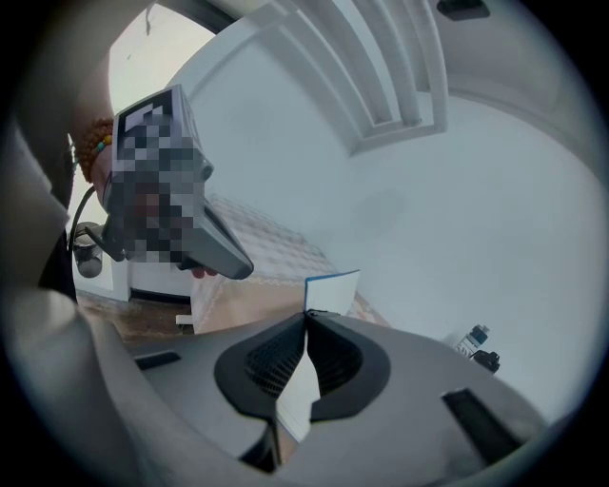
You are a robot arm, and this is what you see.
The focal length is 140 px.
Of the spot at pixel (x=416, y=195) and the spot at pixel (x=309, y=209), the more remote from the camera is the spot at pixel (x=309, y=209).
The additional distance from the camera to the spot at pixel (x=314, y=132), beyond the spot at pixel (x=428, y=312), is 0.274 meters.
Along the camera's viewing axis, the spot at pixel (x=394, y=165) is 0.724 meters out.
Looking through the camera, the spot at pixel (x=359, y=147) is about 0.929 meters away.
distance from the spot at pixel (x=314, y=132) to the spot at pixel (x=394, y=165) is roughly 0.517 meters
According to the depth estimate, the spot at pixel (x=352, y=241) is 0.774 meters from the camera.
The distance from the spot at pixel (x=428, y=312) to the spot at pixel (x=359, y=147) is 1.113 meters.
